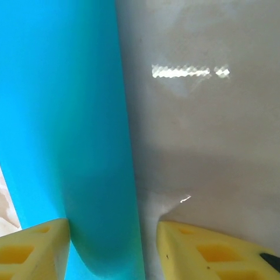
[request] What up/down adjustment of the end effector, in its own frame, centers it on the sheet near (x=50, y=117)?
A. 4.3 centimetres up
B. 4.3 centimetres down
[reply] A
[request] How far ahead, along the approach direction, is the sheet near (x=50, y=117) from the gripper fingers?
A. 1.5 centimetres
B. 2.7 centimetres
[reply] A
[request] Horizontally speaking, is the sheet near (x=50, y=117) right of the tool tip?
A. No
B. Yes
[reply] A
